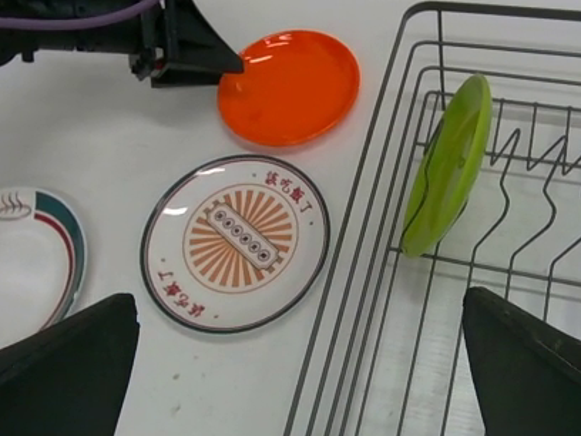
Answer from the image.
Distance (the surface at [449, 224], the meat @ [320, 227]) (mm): not in frame
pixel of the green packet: no green packet in view
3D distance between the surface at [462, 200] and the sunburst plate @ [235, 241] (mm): 225
